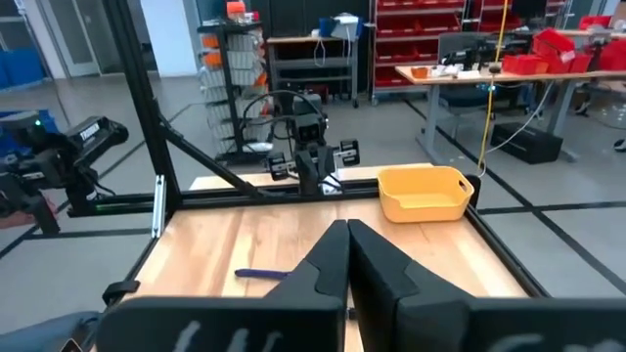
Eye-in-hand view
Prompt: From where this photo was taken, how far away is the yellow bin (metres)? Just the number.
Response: 0.801

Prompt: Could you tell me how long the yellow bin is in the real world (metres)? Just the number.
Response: 0.204

